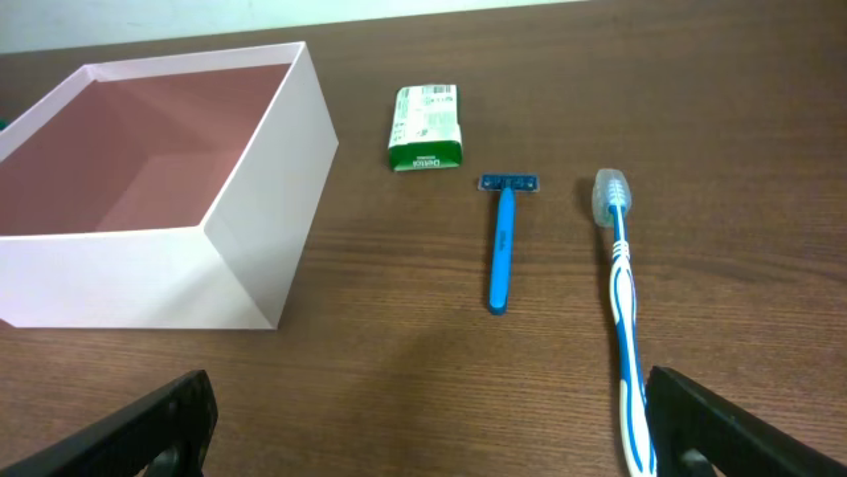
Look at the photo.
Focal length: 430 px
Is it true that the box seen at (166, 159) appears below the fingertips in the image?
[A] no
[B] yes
A
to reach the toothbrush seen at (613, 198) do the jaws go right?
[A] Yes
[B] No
A
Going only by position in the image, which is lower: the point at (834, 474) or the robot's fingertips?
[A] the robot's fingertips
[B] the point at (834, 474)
B
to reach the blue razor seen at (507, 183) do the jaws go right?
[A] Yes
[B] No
A
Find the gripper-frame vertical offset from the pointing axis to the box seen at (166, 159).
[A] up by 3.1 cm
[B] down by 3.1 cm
B
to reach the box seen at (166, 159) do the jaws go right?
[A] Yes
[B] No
B
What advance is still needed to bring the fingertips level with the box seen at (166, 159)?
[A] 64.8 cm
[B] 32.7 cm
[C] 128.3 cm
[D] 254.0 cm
B
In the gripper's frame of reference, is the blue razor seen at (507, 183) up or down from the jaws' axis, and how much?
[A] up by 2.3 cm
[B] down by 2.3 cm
B
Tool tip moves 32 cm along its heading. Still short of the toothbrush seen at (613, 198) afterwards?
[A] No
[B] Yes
A
